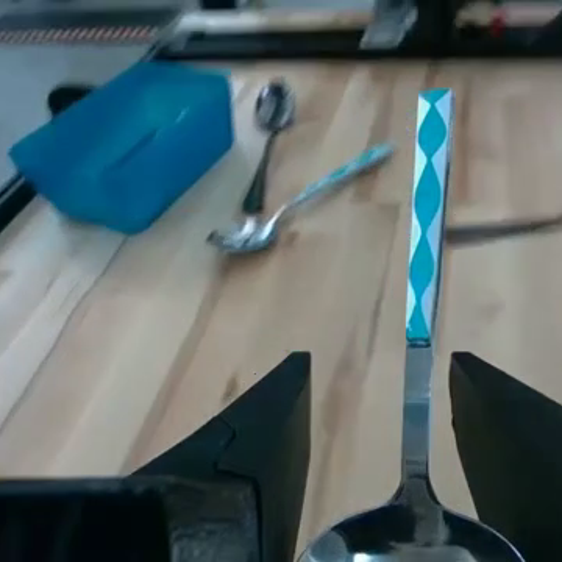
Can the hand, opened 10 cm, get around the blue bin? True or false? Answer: false
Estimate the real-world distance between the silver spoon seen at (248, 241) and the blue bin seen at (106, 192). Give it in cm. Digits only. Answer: 12.1
